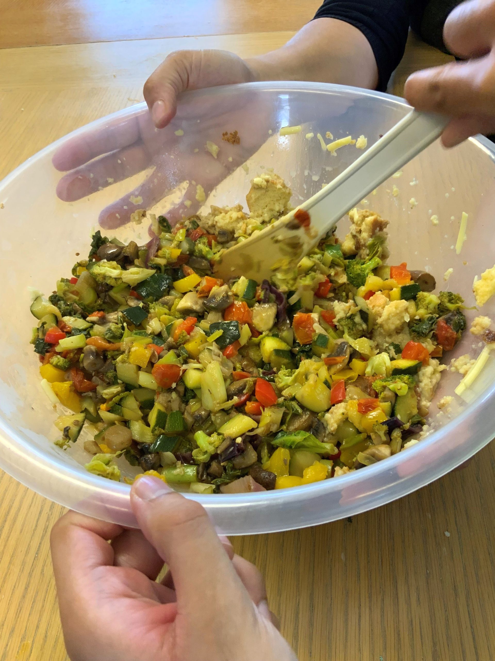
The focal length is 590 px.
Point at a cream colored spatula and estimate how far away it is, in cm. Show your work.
Position in the image: (329, 202)
Edges: (224, 279), (446, 118)
Span in the image = √((446 - 224)² + (279 - 118)²) = 274 px
Physical span ≈ 15.0 cm
Depth = focal length · physical span / span in the image = 590 · 15.0 / 274 = 32.3 cm
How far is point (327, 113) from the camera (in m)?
0.37
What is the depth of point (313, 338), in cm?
34.0
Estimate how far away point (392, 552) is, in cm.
28.3
